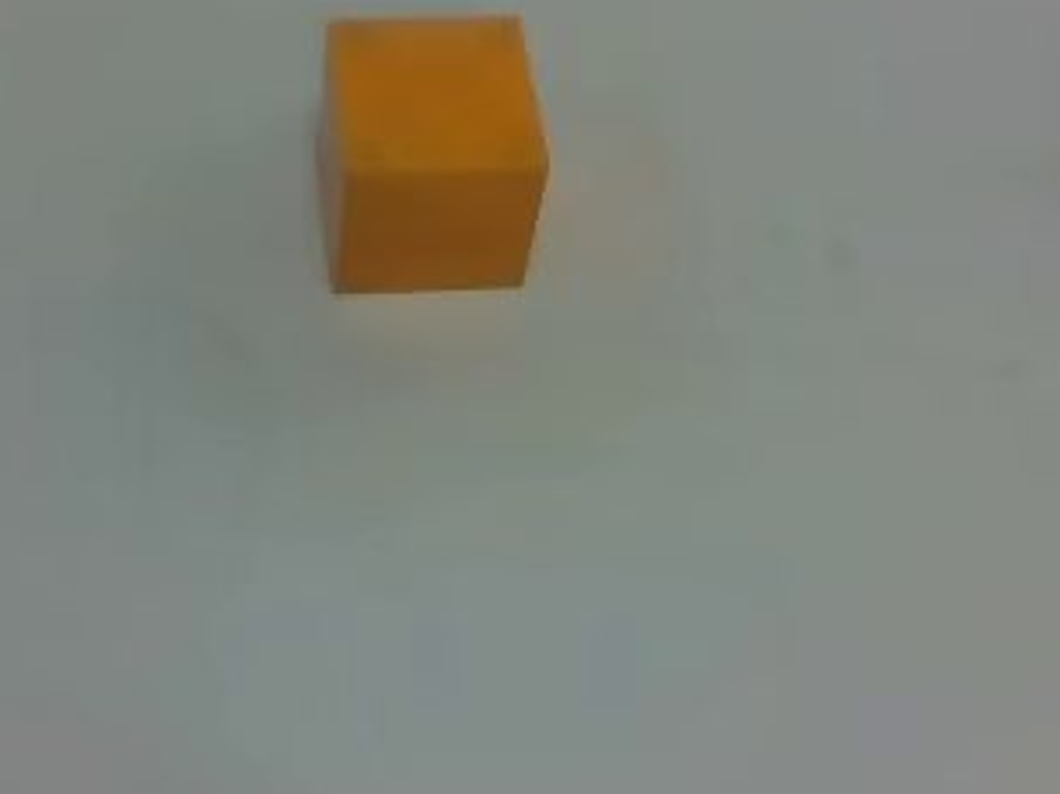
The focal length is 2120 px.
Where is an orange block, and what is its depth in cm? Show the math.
Pixel: (432, 131)
Edges: (431, 23), (438, 289)
Span in pixels = √((438 - 431)² + (289 - 23)²) = 266 px
True span ≈ 5.2 cm
Distance = focal length · true span / span in pixels = 2120 · 5.2 / 266 = 41.4 cm
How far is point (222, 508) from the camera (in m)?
0.388
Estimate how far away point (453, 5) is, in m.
0.467
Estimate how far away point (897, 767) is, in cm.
37.1
